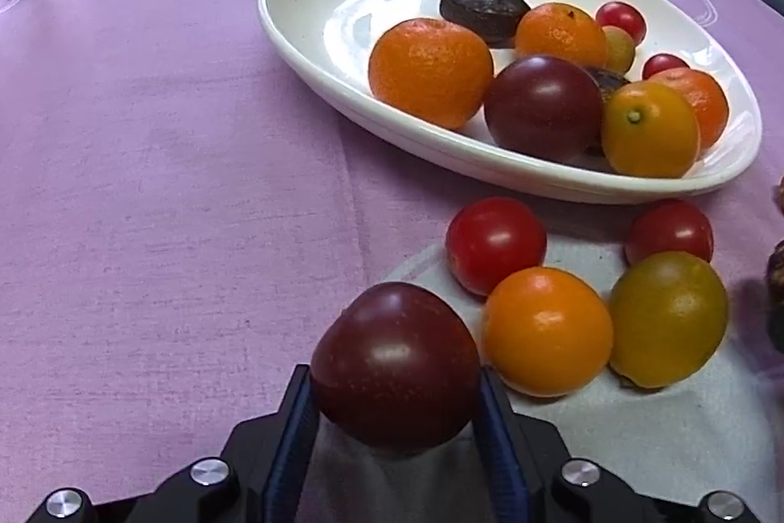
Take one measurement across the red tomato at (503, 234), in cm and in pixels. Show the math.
Physical size: about 2.9 cm
Edges: (449, 266), (534, 216)
Apparent size = sqrt((534 - 449)^2 + (266 - 216)^2) = 99 px
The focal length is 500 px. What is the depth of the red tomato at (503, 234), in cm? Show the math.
Distance from the camera = focal length * physical size / apparent size = 500 * 2.9 / 99 = 14.6 cm
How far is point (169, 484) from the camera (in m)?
0.071
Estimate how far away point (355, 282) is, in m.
0.152
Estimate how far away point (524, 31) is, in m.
0.202
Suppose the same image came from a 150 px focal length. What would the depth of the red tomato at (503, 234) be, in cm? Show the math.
Distance from the camera = focal length * physical size / apparent size = 150 * 2.9 / 99 = 4.4 cm
